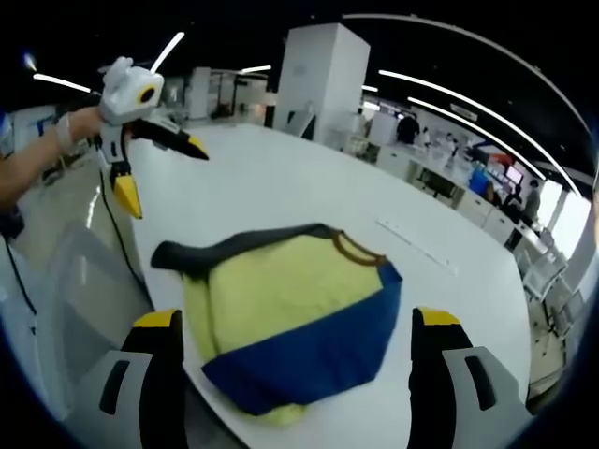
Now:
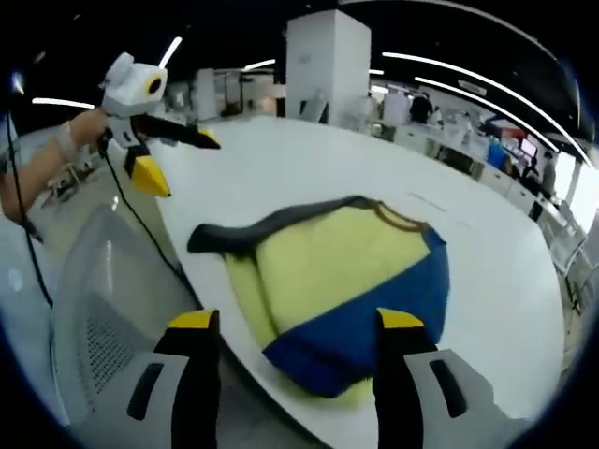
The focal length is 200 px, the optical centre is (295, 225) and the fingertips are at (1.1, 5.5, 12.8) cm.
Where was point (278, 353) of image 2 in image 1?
[213, 371]
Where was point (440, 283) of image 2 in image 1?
[385, 323]
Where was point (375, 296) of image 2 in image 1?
[318, 328]
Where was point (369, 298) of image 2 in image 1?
[311, 330]
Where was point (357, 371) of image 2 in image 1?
[286, 396]
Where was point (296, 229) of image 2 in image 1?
[251, 255]
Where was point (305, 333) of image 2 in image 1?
[241, 357]
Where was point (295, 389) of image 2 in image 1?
[231, 403]
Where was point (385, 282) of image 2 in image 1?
[328, 317]
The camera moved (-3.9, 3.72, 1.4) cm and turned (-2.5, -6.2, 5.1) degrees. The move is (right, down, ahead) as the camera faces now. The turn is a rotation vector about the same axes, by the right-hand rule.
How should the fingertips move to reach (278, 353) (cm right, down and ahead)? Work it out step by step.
Match in image 1: (213, 371)
Lens distortion: too large to triangulate
Depth by eye ≈ 15.6 cm
Right of the camera ≈ -1.6 cm
Down from the camera ≈ 11.8 cm
From the fingertips = (right, down, depth) - fingertips = (-1.6, 11.8, 15.6) - (1.1, 5.5, 12.8) = (-2.7, 6.3, 2.8) cm
Would the fingertips close on that exact spot? no
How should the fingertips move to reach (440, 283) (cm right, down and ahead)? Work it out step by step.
Match in image 1: (385, 323)
Lens distortion: too large to triangulate
Depth by eye ≈ 24.2 cm
Right of the camera ≈ 22.6 cm
Down from the camera ≈ 9.1 cm
From the fingertips = (right, down, depth) - fingertips = (22.6, 9.1, 24.2) - (1.1, 5.5, 12.8) = (21.5, 3.6, 11.4) cm
Would the fingertips close on that exact spot? no
